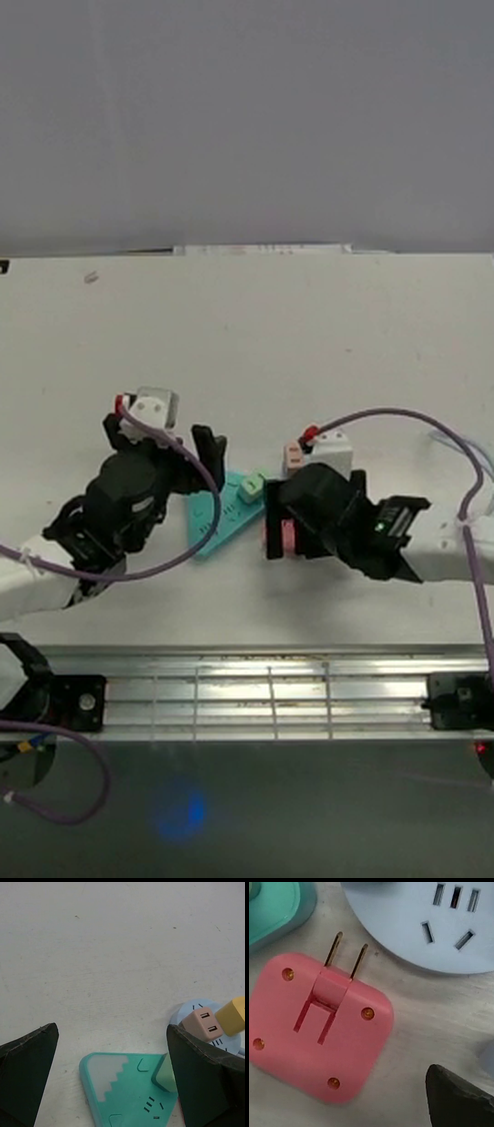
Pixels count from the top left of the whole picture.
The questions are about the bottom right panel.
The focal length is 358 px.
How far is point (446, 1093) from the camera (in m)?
0.12
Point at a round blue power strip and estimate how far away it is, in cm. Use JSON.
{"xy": [476, 929], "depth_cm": 13.0}
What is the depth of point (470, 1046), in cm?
16.5
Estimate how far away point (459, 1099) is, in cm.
11.1
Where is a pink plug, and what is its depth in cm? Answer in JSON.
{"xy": [316, 1024], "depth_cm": 16.1}
